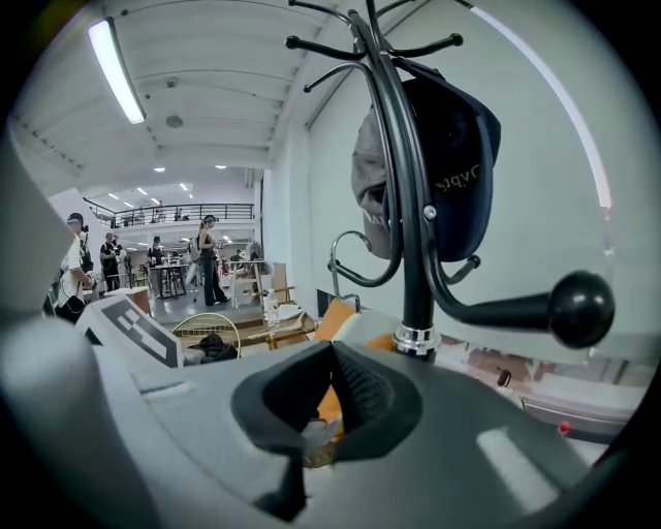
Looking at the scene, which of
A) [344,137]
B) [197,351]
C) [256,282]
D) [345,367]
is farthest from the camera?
[256,282]

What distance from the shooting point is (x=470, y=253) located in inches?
4.46

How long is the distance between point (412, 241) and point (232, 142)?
3000mm

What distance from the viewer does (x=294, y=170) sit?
1.473 metres

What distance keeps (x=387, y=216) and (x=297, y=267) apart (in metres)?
1.408

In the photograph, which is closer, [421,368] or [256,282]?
[421,368]

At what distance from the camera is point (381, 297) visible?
762mm

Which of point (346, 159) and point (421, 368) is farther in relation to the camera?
point (346, 159)

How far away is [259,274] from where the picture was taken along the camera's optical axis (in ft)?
8.364

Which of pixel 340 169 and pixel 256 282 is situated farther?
pixel 256 282

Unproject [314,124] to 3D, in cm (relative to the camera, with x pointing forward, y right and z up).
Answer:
(136.7, -18.5, 151.5)

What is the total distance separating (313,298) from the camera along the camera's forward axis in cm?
162.1

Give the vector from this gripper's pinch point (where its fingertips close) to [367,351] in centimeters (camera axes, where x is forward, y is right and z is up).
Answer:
(-1.7, 2.9, -0.2)

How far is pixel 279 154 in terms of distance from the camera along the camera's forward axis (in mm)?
1867

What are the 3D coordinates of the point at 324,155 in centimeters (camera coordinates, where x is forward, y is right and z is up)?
(123.9, -6.0, 96.9)

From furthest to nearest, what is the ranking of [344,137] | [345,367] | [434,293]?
[344,137]
[434,293]
[345,367]

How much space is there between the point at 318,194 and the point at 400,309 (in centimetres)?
119.1

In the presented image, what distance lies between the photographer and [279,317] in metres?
0.951

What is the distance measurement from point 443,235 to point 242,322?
2.497 m

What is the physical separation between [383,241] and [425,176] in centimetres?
15.0

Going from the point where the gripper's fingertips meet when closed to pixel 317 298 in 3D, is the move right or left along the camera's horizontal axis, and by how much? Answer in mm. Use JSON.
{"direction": "left", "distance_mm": 142}

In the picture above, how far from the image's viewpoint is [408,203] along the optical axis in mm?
136

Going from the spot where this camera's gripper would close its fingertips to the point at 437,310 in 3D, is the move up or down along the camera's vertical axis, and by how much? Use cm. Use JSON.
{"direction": "down", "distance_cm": 12.4}

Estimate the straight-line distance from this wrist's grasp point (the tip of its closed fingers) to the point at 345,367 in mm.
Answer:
28

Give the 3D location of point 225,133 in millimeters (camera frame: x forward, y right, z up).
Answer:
(1627, -1546, 1897)

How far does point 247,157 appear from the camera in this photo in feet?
6.894

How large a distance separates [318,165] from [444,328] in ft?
5.103
